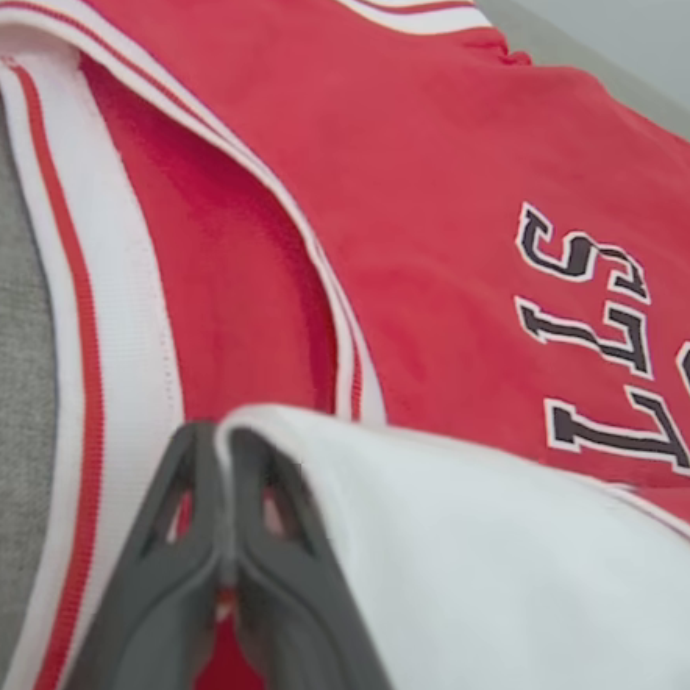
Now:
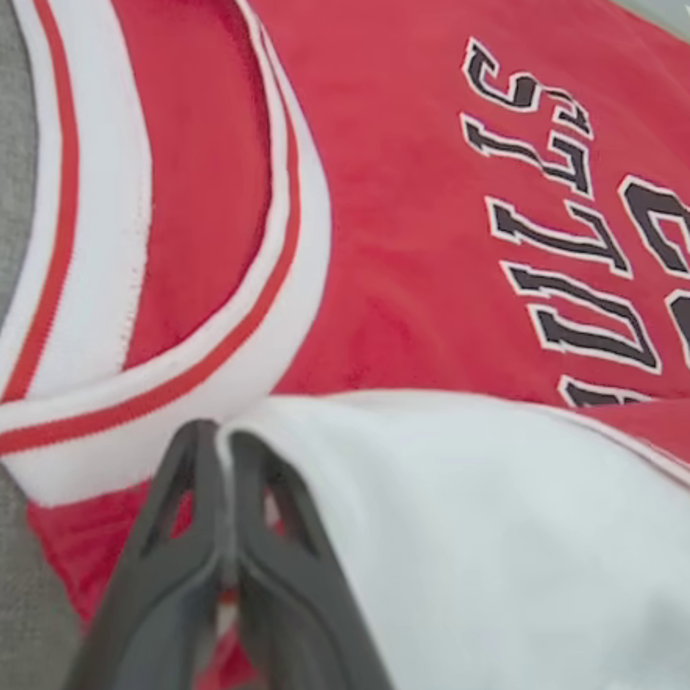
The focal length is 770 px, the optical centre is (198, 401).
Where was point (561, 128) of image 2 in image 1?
[616, 297]
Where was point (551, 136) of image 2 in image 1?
[607, 307]
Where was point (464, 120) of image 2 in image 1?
[519, 304]
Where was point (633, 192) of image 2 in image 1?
out of view
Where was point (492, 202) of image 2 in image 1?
[551, 403]
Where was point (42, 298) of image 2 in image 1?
[57, 615]
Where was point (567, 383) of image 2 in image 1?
hidden
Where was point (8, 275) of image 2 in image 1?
[18, 587]
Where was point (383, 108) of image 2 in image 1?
[434, 305]
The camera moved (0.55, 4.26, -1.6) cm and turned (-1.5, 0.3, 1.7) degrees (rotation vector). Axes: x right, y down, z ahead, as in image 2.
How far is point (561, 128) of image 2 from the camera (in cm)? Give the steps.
Match in image 1: (616, 297)
Lens distortion: small
Without the rotation = (616, 297) rotated by (1.5, -0.3, -1.7) degrees = (609, 264)
Parallax in y = 264 - 128 = 136 px
Pixels from centre = 264 - 401 = -137 px
Depth = (focal length × move down - pixels from centre × move ahead) / parallax = (770 × 4.26 - (-137) × (-1.6)) / 136 = (3280.2 - 219.2) / 136 = 3061 / 136 = 22.5 cm
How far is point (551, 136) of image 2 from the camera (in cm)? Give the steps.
Match in image 1: (607, 307)
Lens distortion: small
Without the rotation = (607, 307) rotated by (1.5, -0.3, -1.7) degrees = (600, 275)
Parallax in y = 275 - 136 = 139 px
Pixels from centre = 275 - 401 = -126 px
Depth = (focal length × move down - pixels from centre × move ahead) / parallax = (770 × 4.26 - (-126) × (-1.6)) / 139 = (3280.2 - 201.6) / 139 = 3078.6 / 139 = 22.1 cm
